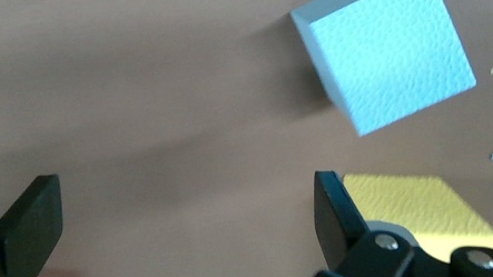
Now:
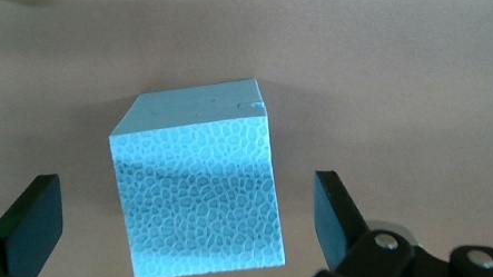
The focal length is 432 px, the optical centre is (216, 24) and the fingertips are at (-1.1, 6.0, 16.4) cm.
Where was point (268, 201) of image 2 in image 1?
[450, 36]
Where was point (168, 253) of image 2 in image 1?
[381, 103]
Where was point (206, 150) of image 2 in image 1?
[390, 10]
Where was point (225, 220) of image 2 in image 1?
[420, 62]
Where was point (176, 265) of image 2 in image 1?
[390, 111]
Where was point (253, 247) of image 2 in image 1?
[447, 77]
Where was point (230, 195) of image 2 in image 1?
[419, 40]
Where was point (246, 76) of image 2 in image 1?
out of view
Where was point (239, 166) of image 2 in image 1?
[420, 14]
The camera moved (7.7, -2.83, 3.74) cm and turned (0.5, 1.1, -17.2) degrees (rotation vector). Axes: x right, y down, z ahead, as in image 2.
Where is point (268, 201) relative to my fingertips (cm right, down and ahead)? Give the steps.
In image 1: (450, 36)
Lens distortion: small
Corrected for the turn = (450, 36) rotated by (-0.5, -1.1, 17.2) degrees = (425, 106)
Shift in x = 425 - 268 = 157 px
Pixels from centre = 425 - 216 = 209 px
Depth = (focal length · move right - pixels from centre · move ahead) / shift = (432 · 7.7 - 209 · 3.74) / 157 = (3326.4 - 781.66) / 157 = 2544.74 / 157 = 16.2 cm
Right of the camera = (x - centre x) · depth / focal length = (268 - 216) · 16.2 / 432 = 1.9 cm
Down from the camera = (y - centre y) · depth / focal length = (201 - 24) · 16.2 / 432 = 6.6 cm
Offset = (right, down, depth) - fingertips = (1.9, 6.6, 16.2) - (-1.1, 6.0, 16.4) = (3.0, 0.6, -0.2) cm
Would closing now pinch that exact spot? maybe
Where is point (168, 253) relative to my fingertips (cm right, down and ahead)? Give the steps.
In image 1: (381, 103)
Lens distortion: small
Corrected for the turn = (381, 103) rotated by (-0.5, -1.1, 17.2) degrees = (341, 150)
Shift in x = 341 - 168 = 173 px
Pixels from centre = 341 - 216 = 125 px
Depth = (focal length · move right - pixels from centre · move ahead) / shift = (432 · 7.7 - 125 · 3.74) / 173 = (3326.4 - 467.5) / 173 = 2858.9 / 173 = 16.5 cm
Right of the camera = (x - centre x) · depth / focal length = (168 - 216) · 16.5 / 432 = -1.8 cm
Down from the camera = (y - centre y) · depth / focal length = (253 - 24) · 16.5 / 432 = 8.7 cm
Offset = (right, down, depth) - fingertips = (-1.8, 8.7, 16.5) - (-1.1, 6.0, 16.4) = (-0.7, 2.7, 0.1) cm
Would closing now pinch that exact spot? no
